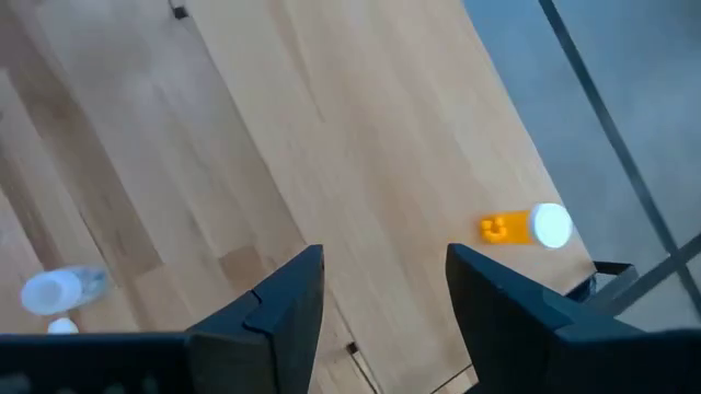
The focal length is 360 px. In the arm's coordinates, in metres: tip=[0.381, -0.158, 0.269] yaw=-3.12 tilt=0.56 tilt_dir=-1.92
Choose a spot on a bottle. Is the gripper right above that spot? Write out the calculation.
Bottle: at (61, 289)
Spot straight below the gripper: (330, 255)
Error right in the picture ≈ -0.194 m
Error up in the picture ≈ -0.027 m
Picture right, in the arm's axes = (cos(yaw), sin(yaw)) = (cos(-3.12), sin(-3.12)) = (-1.000, -0.022)
Picture up, in the arm's axes = (-sin(yaw), cos(yaw)) = (0.022, -1.000)
Move = error right × picture right + error up × picture up = -0.194 × (-1.000, -0.022) + (-0.027) × (0.022, -1.000) = (0.193, 0.031) m
Goal = tip + move = (0.381, -0.158) + (0.193, 0.031) = (0.574, -0.127) m
Distance to move = √(0.193² + 0.031²) = 0.195 m
Lined up (within 0.02 m)? 0.195 ≥ 0.02, so no
